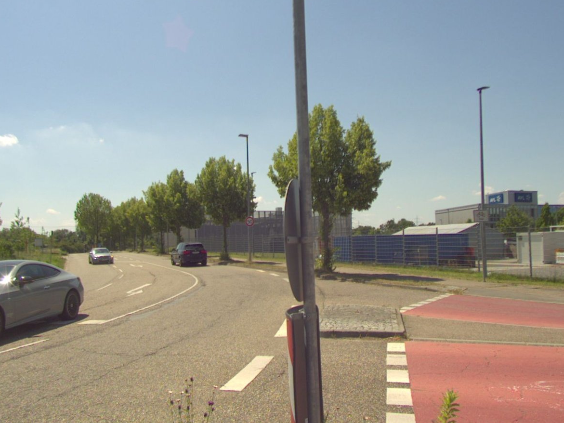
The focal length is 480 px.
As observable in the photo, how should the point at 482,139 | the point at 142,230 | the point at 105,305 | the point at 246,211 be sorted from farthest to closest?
1. the point at 142,230
2. the point at 246,211
3. the point at 482,139
4. the point at 105,305

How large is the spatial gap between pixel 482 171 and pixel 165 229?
149 feet

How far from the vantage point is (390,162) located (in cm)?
2185

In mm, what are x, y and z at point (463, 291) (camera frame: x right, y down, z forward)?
(5582, 2404, 15243)

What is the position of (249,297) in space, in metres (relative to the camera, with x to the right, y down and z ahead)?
(-1.00, 2.57, 14.58)

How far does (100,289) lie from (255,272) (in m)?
9.30

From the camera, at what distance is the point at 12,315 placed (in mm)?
8645

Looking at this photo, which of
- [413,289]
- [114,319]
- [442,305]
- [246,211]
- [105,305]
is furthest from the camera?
[246,211]

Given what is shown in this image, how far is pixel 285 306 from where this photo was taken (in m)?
12.1

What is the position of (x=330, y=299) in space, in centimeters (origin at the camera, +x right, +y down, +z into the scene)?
(134, 240, 1347)

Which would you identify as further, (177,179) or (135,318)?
(177,179)

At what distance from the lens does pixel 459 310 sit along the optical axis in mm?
11019

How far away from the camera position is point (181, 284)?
20.8 metres

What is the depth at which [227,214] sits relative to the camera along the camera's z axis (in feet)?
114

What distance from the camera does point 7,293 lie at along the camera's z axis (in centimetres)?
850

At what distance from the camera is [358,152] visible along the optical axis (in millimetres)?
20629

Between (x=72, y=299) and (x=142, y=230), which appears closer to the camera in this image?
(x=72, y=299)

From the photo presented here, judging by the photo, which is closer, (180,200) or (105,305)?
(105,305)

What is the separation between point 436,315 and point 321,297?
469 cm

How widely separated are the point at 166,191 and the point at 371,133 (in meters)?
33.0

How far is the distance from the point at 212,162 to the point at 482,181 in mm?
20220

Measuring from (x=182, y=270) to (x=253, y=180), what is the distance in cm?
750

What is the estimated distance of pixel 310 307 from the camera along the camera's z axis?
11.6 metres
